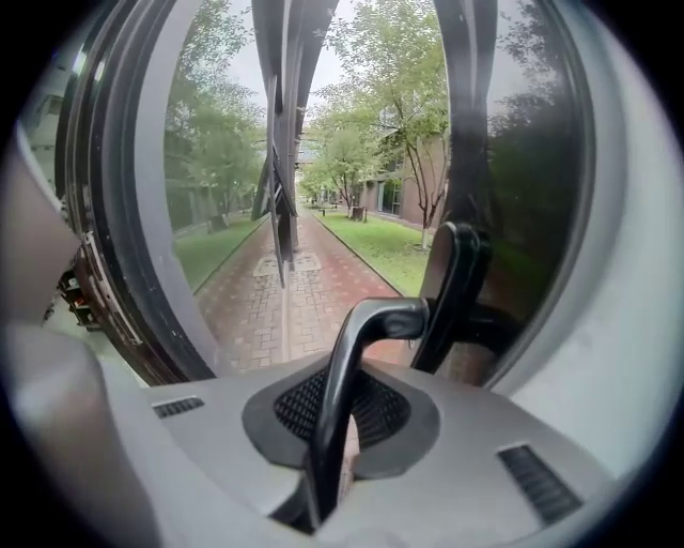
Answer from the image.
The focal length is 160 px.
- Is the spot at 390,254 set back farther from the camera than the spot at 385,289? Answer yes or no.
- Yes
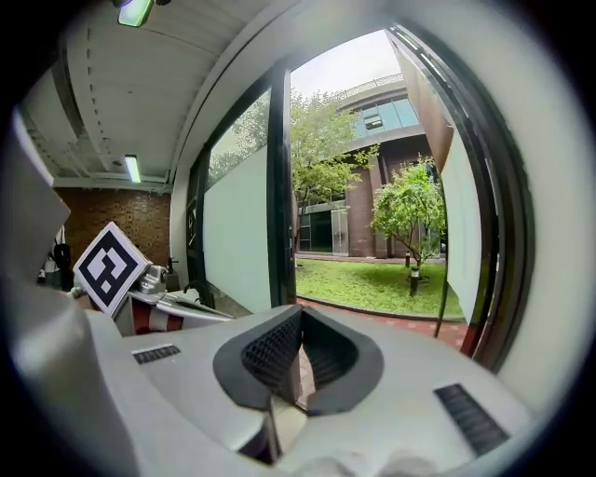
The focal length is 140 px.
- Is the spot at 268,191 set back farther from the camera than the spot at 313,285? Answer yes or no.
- No
